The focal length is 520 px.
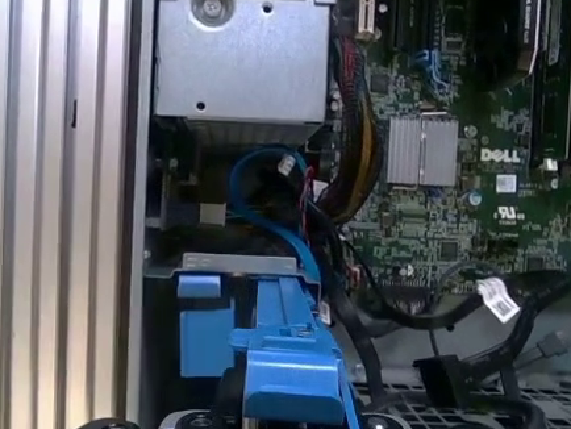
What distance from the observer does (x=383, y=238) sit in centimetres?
34.4

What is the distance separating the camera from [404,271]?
338 mm

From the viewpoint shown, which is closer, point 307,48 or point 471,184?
point 307,48

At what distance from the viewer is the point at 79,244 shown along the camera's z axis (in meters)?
0.346

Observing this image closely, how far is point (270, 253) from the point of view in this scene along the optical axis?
9.19 inches

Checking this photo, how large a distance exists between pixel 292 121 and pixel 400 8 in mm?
189

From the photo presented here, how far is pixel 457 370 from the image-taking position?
0.502 feet

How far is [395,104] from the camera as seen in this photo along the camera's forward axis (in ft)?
1.124

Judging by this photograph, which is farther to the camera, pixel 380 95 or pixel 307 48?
pixel 380 95

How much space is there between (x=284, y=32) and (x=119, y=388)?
0.272 meters

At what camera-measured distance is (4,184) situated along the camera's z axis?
0.339m

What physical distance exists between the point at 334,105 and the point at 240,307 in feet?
0.530

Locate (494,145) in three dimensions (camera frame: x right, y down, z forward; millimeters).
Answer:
(134, -45, 350)

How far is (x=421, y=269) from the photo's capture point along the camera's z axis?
34.7 cm

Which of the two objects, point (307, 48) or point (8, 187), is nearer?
point (307, 48)

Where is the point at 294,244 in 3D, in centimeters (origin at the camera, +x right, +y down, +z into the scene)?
(0.4, 1.4, 25.0)

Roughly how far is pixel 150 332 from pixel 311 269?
0.265 ft

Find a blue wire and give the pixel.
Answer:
(236, 186)

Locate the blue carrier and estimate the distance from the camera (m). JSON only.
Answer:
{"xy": [295, 421], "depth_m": 0.104}
